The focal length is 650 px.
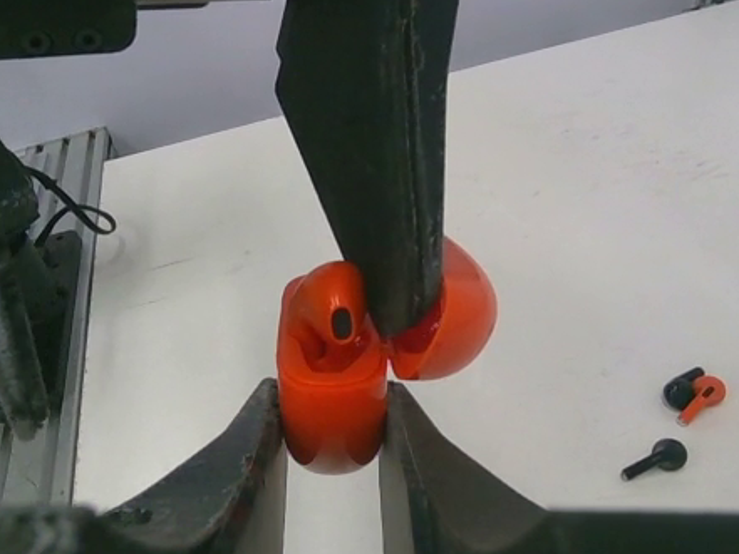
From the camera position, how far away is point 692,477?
0.311 m

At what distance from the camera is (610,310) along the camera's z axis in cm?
40.3

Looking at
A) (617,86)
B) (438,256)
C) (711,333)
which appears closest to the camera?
(438,256)

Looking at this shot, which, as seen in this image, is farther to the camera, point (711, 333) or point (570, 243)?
point (570, 243)

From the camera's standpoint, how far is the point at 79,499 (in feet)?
1.140

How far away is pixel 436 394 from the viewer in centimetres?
37.1

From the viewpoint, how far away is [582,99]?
24.05 inches

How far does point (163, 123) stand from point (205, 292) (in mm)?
341

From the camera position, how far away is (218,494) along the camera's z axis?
81mm

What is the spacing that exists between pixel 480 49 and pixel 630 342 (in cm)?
50.3

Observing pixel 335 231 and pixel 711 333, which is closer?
pixel 335 231

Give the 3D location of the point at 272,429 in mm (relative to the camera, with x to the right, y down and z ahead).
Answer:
(-17, 27, 112)

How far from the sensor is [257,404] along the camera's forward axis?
0.125 m

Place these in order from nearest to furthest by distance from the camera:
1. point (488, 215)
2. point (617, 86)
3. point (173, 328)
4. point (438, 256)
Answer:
1. point (438, 256)
2. point (173, 328)
3. point (488, 215)
4. point (617, 86)

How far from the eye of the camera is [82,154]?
677mm

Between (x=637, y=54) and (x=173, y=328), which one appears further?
(x=637, y=54)

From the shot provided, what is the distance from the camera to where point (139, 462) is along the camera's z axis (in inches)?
14.19

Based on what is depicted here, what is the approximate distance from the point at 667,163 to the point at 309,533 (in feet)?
1.288

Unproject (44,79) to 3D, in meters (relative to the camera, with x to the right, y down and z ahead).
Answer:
(-0.340, -0.206, 0.676)

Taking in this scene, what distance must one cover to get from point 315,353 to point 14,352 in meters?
0.050

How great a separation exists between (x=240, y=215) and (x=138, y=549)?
1.692 ft

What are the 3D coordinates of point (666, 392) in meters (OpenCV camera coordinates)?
(0.156, 0.061, 0.346)

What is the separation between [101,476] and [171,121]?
1.581ft
